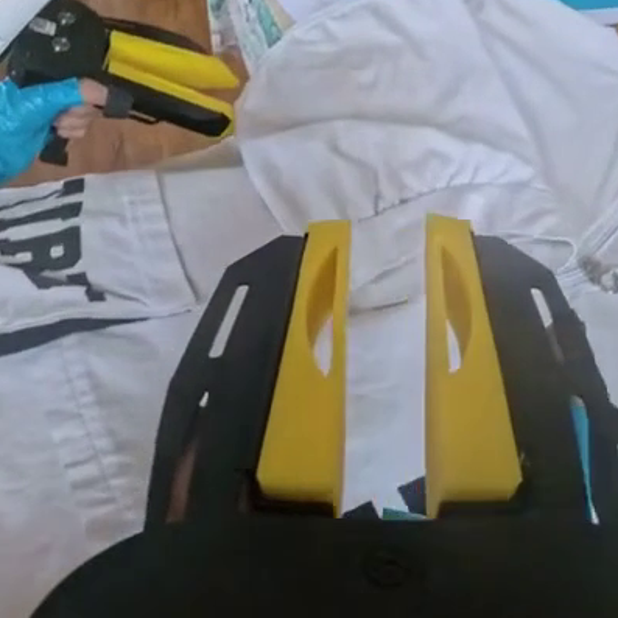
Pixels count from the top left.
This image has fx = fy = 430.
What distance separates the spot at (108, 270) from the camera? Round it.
27 cm
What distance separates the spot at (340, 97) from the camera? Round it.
32 cm
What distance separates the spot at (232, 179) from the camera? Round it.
31 cm
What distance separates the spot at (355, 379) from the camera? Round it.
24 cm
